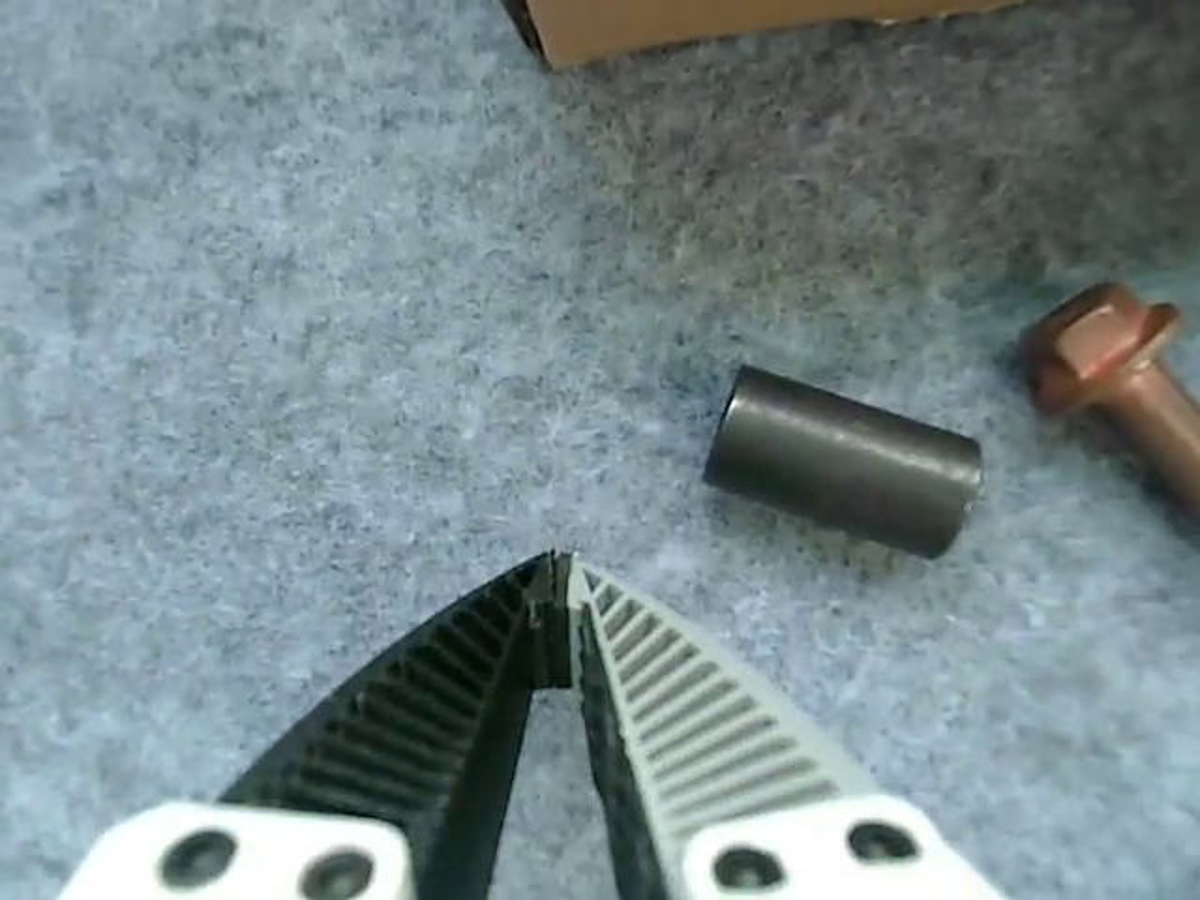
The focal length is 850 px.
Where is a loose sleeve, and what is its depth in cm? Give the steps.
Pixel: (846, 462)
Edge pixels: (718, 423), (967, 504)
Apparent size = sqrt((967 - 718)^2 + (504 - 423)^2) = 262 px
True size ≈ 3.1 cm
Distance from the camera = focal length * true size / apparent size = 850 * 3.1 / 262 = 10.1 cm
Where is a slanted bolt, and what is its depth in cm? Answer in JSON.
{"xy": [1097, 345], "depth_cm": 10.0}
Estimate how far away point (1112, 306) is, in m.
0.100
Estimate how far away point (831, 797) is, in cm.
8.0
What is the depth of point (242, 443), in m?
0.126
